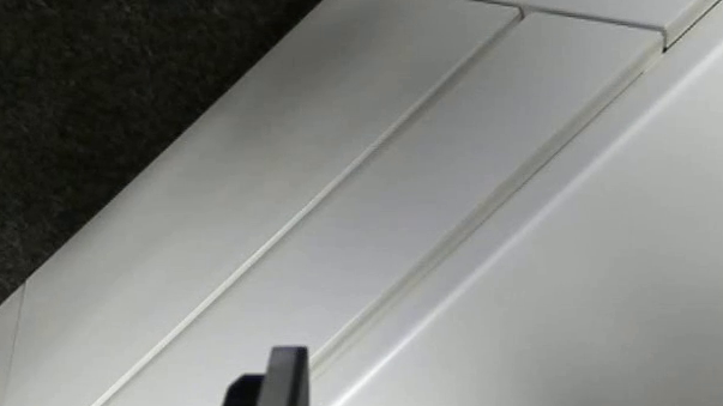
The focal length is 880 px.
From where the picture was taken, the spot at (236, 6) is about 148 centimeters away.
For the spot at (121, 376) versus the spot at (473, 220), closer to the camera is the spot at (473, 220).
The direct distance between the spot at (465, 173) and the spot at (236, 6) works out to 93 centimeters.
